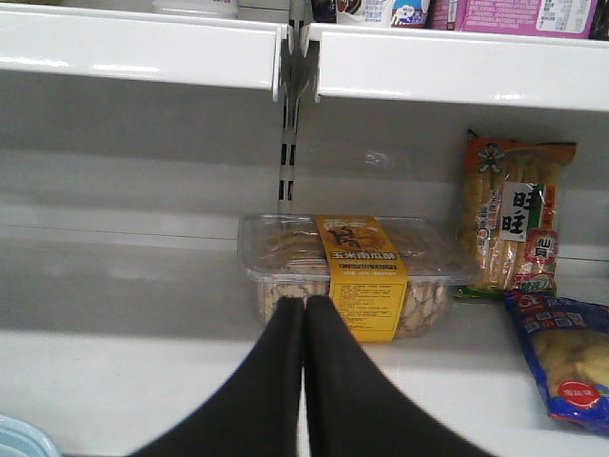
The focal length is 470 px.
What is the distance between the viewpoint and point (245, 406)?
0.070m

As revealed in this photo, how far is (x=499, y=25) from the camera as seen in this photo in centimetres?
29.6

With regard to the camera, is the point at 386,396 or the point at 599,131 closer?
the point at 386,396

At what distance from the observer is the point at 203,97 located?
0.587m

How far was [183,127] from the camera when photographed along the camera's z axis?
60.1 centimetres

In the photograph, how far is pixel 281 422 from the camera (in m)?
0.065

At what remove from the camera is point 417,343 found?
0.487 meters

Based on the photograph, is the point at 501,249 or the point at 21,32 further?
the point at 501,249

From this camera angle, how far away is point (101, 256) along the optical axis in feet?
2.041

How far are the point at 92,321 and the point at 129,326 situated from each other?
4.0cm

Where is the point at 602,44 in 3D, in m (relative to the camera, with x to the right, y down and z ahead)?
(0.137, -0.078, 0.217)

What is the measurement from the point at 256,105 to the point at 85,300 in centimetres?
30.4

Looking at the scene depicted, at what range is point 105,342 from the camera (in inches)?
18.12

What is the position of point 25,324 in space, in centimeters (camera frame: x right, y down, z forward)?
(-28.3, 11.3, 47.7)

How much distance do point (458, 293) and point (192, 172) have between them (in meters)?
0.372

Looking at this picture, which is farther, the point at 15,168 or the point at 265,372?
the point at 15,168

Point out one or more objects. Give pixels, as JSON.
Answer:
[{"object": "clear biscuit box", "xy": [347, 271]}]

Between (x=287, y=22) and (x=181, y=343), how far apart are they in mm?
378
